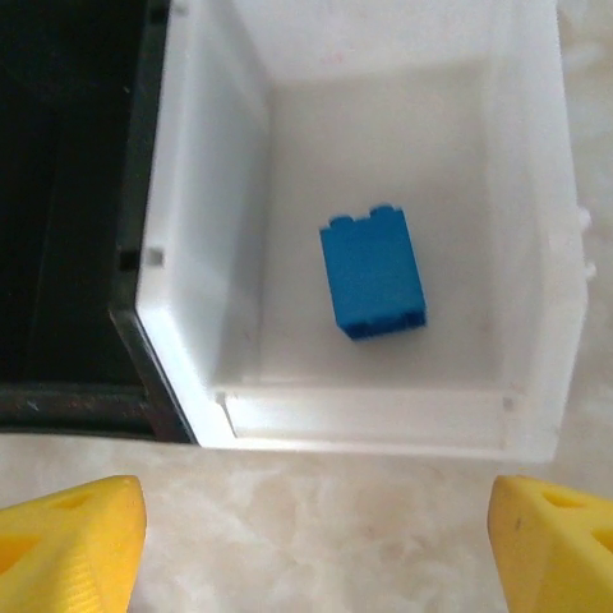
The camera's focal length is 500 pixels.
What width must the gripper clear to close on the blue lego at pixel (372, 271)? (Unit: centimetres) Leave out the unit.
3.2

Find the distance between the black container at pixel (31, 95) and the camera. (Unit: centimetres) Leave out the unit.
25.4

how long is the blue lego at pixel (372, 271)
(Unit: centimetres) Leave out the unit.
4.6

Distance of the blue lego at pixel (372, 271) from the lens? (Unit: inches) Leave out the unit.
7.0

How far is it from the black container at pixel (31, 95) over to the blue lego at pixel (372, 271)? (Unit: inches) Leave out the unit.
8.1

